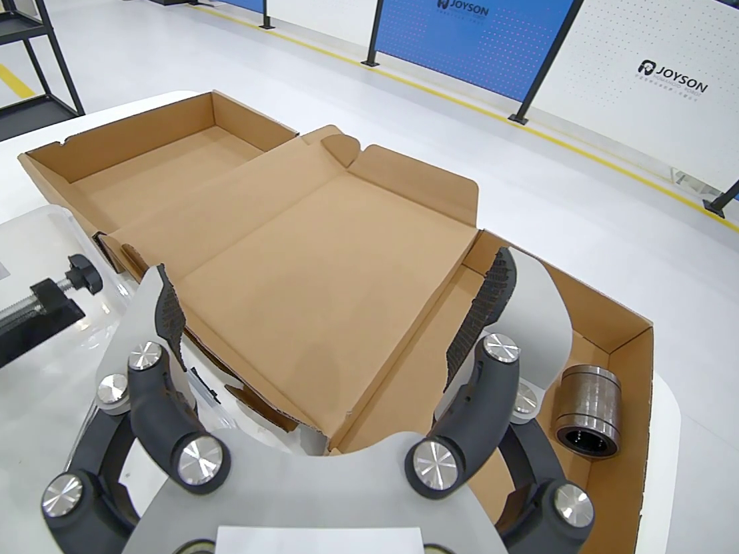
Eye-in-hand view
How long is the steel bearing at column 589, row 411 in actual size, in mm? 83 mm
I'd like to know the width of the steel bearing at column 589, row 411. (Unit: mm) 56 mm
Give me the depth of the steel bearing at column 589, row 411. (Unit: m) 0.272 m
